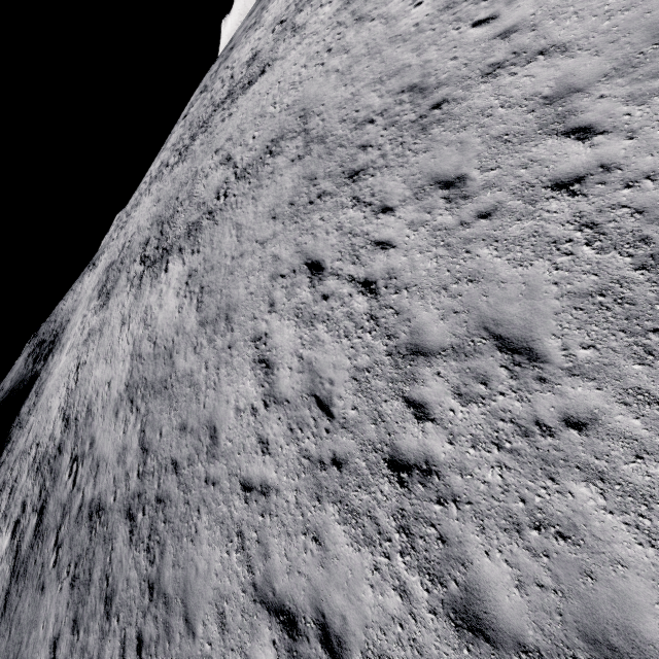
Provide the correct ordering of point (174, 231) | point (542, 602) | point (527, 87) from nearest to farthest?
point (542, 602) < point (527, 87) < point (174, 231)

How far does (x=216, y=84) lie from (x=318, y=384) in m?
46.2

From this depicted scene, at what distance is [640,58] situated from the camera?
5.75m

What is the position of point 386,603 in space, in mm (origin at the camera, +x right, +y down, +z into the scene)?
(904, 4343, 5215)

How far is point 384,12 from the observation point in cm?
1257

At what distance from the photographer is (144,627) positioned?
8328 millimetres

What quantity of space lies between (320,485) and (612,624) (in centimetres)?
455

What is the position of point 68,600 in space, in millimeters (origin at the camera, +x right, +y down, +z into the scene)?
(-8782, 9129, 11086)

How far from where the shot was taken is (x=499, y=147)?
7.00 meters

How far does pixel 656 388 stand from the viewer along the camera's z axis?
13.8ft

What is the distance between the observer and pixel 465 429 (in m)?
5.44

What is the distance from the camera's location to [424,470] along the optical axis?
562 centimetres

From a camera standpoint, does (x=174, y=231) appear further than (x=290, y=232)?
Yes

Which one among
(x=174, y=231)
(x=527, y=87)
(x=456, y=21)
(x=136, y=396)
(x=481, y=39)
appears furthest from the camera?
(x=174, y=231)

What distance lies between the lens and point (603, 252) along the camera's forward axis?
16.8ft

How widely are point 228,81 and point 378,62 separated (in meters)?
28.4

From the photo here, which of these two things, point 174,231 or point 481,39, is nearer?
point 481,39

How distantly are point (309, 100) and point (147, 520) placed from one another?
1718cm

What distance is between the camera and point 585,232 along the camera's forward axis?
5.37m

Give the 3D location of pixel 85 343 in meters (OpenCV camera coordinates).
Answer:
(-19.44, 1.11, 26.30)

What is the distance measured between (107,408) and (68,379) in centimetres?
1245

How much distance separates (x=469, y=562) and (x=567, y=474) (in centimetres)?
188

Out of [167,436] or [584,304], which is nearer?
[584,304]
